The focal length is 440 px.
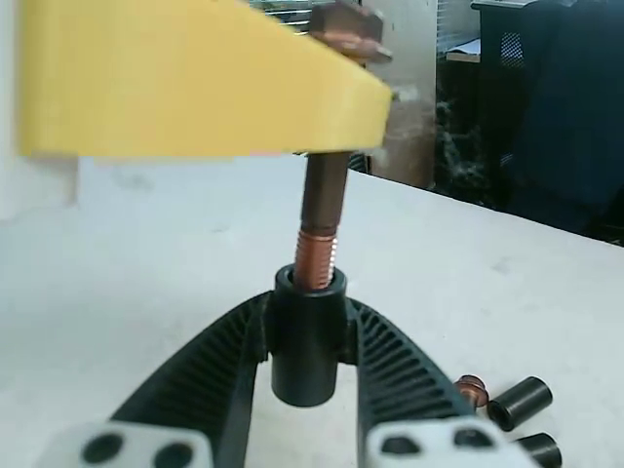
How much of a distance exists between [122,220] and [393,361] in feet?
1.386

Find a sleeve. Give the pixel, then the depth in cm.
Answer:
(307, 366), 12.5 cm

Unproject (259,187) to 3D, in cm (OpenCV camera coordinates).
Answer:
(-7.3, -5.6, 53.0)

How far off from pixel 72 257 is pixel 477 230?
38.3 centimetres

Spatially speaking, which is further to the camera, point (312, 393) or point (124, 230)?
point (124, 230)

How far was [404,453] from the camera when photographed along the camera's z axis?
75 millimetres

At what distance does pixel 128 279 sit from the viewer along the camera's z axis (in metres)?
0.379

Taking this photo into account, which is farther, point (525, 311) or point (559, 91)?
point (559, 91)

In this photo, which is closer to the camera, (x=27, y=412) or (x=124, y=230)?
(x=27, y=412)

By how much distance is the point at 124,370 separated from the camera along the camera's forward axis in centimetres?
29.4

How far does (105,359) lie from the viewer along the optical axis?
0.302 meters

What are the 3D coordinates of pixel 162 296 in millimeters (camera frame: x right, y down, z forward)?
(-129, 51, 359)

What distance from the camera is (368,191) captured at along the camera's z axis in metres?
0.505

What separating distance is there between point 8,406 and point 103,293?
0.365 ft

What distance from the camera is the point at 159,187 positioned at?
0.527 meters

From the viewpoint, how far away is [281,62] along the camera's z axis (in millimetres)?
73

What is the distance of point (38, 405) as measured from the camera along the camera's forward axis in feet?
0.881

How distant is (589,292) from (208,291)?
1.013 ft
